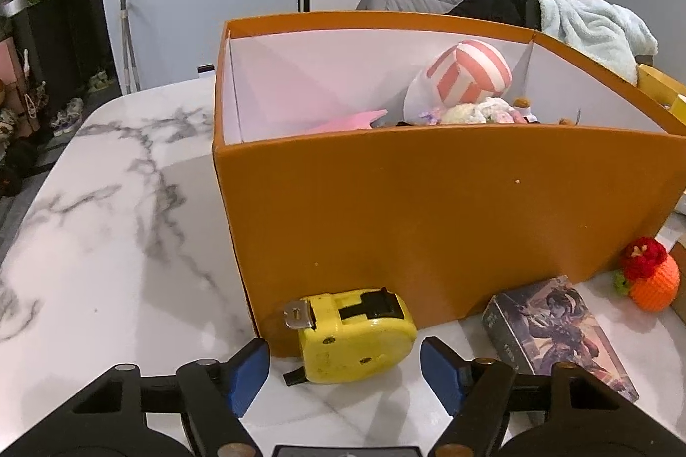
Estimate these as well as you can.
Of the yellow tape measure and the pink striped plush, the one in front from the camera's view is the yellow tape measure.
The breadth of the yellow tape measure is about 4.6 centimeters.
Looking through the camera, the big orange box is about 12.3 centimeters away.
